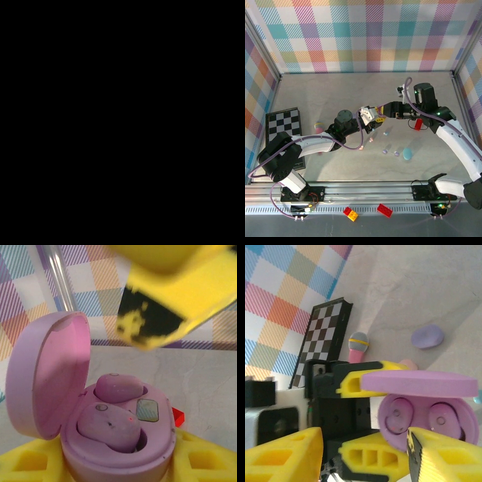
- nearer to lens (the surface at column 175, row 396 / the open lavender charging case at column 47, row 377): the open lavender charging case at column 47, row 377
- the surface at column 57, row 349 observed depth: 8.3 cm
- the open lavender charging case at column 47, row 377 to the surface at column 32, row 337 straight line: 2.3 cm
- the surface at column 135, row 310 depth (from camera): 7.8 cm
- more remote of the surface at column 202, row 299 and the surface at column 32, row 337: the surface at column 202, row 299
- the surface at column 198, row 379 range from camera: 45.7 cm
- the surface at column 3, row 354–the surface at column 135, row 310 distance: 57.5 cm
